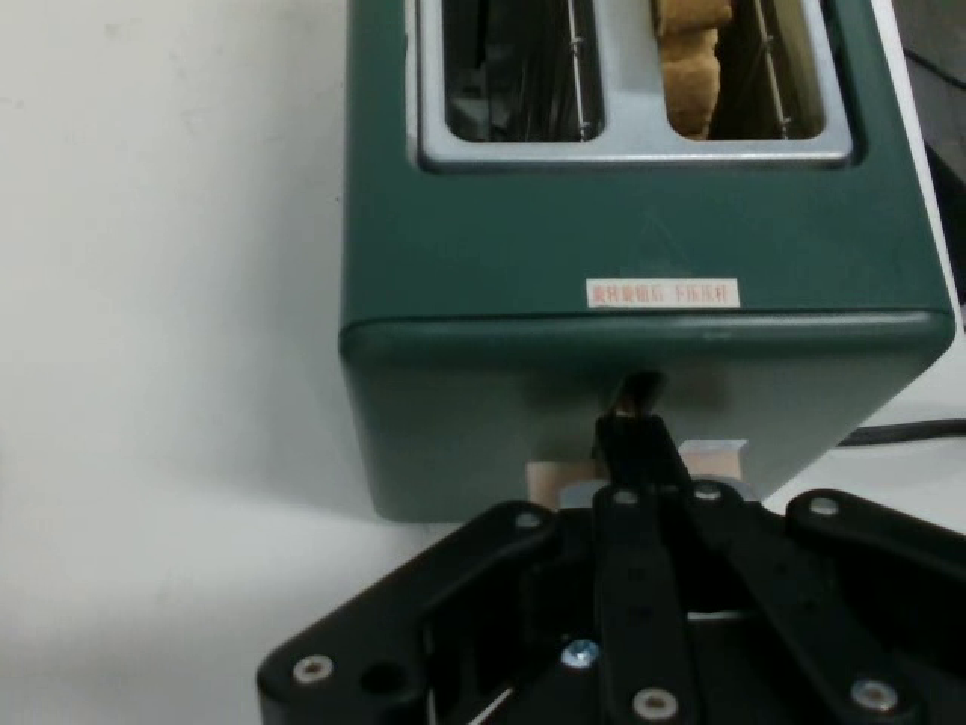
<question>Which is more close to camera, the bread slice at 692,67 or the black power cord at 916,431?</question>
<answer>Weighing the bread slice at 692,67 against the black power cord at 916,431 for camera distance, the nearer is the bread slice.</answer>
